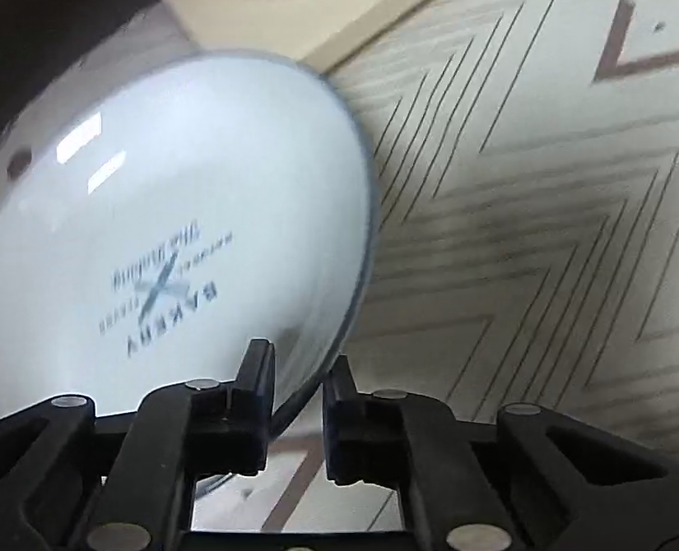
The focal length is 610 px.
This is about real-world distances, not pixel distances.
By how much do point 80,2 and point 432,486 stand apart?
300 mm

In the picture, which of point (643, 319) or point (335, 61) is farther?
point (335, 61)

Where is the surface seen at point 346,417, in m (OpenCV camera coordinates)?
(0.001, 0.024, 0.103)

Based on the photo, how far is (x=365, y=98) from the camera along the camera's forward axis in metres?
0.21

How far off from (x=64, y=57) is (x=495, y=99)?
0.21m

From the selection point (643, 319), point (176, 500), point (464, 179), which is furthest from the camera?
point (464, 179)

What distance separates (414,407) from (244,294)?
0.269 ft

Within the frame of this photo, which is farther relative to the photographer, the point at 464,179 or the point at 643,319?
the point at 464,179

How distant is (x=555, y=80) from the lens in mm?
194

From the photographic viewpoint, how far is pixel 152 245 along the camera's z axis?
18.4 centimetres

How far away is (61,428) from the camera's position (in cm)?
8.0

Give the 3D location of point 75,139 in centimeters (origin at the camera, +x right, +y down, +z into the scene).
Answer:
(-8.9, -4.5, 18.9)

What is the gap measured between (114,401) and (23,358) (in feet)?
0.12

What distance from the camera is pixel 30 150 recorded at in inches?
10.25

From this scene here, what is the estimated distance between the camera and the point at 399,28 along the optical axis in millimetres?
215

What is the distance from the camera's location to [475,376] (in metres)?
0.18

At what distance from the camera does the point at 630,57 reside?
191 millimetres

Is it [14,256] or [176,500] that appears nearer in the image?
[176,500]

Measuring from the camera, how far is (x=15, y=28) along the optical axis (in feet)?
0.91

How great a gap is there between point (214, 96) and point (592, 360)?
5.52 inches

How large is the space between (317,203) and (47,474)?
0.363 ft

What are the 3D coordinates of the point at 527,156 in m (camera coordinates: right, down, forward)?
(0.062, -0.038, 0.190)

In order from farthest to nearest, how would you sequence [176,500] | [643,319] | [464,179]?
[464,179]
[643,319]
[176,500]
